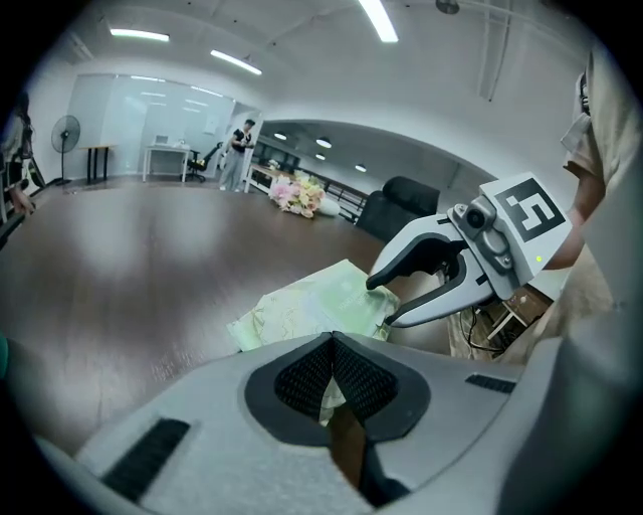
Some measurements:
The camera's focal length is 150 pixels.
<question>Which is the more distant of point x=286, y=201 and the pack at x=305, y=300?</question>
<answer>Point x=286, y=201, I'd say.</answer>
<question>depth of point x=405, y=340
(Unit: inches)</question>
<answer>8.1 inches, roughly.</answer>
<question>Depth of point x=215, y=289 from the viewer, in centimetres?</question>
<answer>It's about 15.6 centimetres away.</answer>
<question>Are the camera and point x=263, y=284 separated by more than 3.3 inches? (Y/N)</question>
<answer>Y</answer>
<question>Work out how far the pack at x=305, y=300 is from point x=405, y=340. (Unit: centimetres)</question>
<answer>That's roughly 18.8 centimetres.</answer>
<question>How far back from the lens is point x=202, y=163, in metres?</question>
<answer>Depth: 2.676 metres.</answer>
